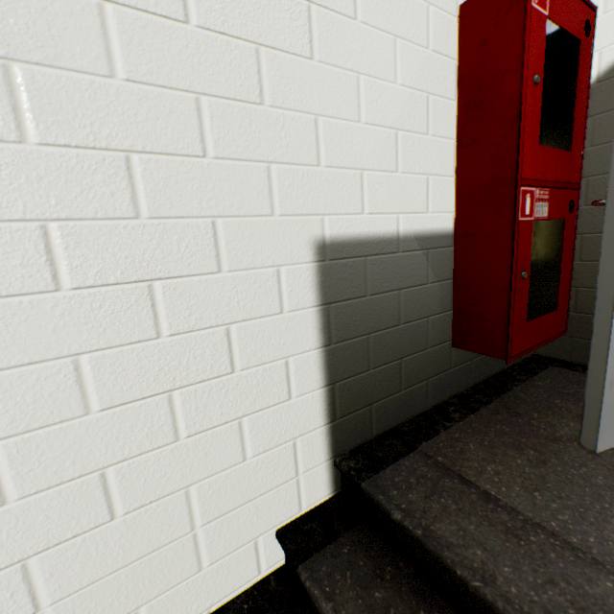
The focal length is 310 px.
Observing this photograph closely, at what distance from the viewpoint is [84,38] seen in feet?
2.36

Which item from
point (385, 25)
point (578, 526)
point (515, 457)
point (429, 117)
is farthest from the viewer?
point (429, 117)

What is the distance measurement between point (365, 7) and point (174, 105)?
2.73 ft

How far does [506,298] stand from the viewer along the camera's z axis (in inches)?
55.2

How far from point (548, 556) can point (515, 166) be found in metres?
1.37

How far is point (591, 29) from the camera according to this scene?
1.46 metres

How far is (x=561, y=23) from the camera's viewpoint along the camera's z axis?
130cm

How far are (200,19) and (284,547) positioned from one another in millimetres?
1714

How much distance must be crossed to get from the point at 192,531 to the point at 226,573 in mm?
251

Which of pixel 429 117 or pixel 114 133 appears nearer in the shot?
pixel 114 133

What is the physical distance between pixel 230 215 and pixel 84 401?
65cm

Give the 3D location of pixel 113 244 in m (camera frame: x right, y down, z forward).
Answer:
(-0.50, -0.16, 0.80)

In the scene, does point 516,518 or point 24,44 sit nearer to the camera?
point 24,44

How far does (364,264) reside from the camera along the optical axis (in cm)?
127

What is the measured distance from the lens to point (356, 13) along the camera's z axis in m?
1.10

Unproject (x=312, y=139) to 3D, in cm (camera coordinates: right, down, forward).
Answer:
(2, -58, 107)

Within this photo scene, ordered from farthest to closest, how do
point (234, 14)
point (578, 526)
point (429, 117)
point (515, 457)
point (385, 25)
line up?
point (429, 117)
point (515, 457)
point (385, 25)
point (578, 526)
point (234, 14)

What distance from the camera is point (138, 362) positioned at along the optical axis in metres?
0.87

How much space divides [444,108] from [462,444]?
151cm

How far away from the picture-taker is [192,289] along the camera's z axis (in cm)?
92

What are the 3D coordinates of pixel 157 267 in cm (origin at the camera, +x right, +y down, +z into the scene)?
(-42, -11, 86)

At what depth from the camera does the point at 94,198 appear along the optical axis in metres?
0.77

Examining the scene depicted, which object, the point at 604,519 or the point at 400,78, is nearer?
the point at 604,519
